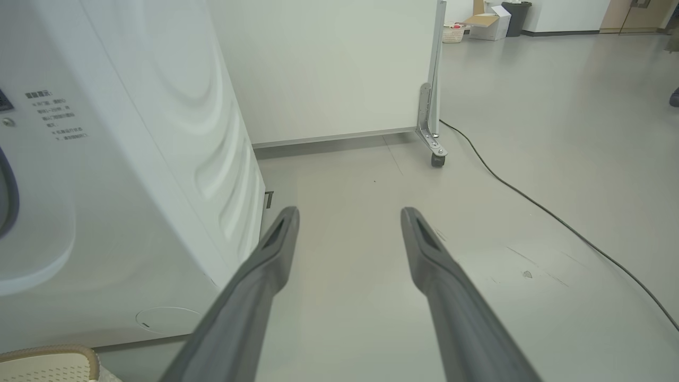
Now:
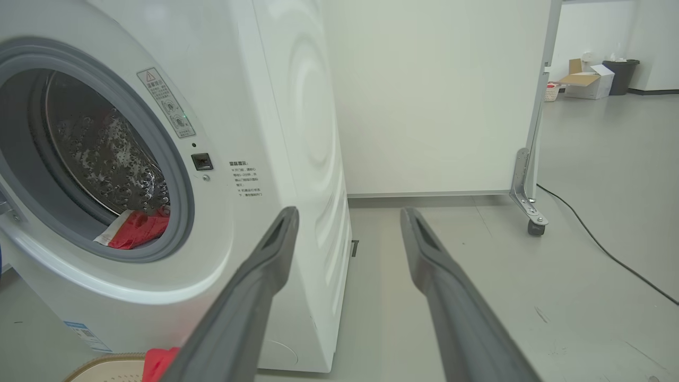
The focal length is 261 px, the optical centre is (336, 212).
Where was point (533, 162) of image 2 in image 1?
[435, 97]
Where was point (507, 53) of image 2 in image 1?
out of view
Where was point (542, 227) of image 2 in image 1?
[442, 158]
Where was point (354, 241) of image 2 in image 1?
[268, 192]
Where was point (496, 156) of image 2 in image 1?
[401, 92]
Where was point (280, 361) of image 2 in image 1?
[190, 326]
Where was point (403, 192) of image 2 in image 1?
[316, 137]
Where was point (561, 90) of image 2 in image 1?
[466, 31]
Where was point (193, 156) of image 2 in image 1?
out of view
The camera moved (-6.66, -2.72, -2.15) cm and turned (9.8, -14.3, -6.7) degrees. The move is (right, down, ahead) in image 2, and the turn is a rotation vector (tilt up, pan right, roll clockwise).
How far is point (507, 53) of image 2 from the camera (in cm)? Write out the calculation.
Same point in image 1: out of view, so can't triangulate
Estimated depth ~ 74.6 cm
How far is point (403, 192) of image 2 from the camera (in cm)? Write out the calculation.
Same point in image 1: (316, 137)
Lens distortion: small
Corrected for the turn = (316, 137) rotated by (-9.8, 14.3, 6.7) degrees = (387, 185)
Shift in x = 387 - 403 = -16 px
Pixels from centre = 387 - 336 = 51 px
Depth = (focal length * move right - pixels from centre * move ahead) / shift = (261 * (-6.66) - 51 * (-2.15)) / (-16) = (-1738.26 - (-109.65)) / (-16) = -1628.61 / (-16) = 101.8 cm
